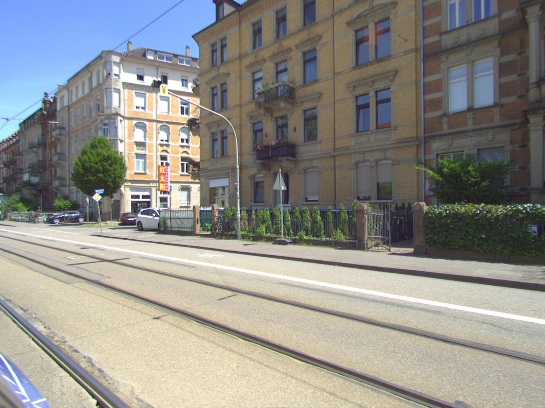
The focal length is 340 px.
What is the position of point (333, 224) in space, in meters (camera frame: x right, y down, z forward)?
(2.50, 0.82, 13.80)

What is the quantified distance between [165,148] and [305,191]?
28.8 meters

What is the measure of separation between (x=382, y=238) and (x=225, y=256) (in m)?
6.19

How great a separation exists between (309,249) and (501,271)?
6.51m

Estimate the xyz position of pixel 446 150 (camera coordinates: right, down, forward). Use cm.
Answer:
(800, -238, 1541)

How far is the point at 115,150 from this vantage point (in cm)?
4087

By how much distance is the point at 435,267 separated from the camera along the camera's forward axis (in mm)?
8959

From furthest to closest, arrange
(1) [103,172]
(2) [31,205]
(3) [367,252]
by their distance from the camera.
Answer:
1. (2) [31,205]
2. (1) [103,172]
3. (3) [367,252]

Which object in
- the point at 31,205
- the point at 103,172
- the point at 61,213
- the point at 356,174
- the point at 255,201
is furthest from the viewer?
the point at 31,205

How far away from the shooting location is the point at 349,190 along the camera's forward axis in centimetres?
1862

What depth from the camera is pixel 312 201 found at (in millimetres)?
20798

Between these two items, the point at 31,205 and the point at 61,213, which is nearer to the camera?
the point at 61,213

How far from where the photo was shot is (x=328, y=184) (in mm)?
19799

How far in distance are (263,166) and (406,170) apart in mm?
9010

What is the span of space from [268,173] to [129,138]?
86.8ft

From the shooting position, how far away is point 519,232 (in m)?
8.55

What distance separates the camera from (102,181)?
3506cm

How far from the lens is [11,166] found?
7500 cm

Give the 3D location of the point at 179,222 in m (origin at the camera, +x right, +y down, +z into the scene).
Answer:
(-5.32, 1.00, 19.59)

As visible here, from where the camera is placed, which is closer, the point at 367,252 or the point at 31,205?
the point at 367,252

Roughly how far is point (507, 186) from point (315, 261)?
9.27 meters

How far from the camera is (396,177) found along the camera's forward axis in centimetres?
1684

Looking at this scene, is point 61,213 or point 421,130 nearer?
point 421,130
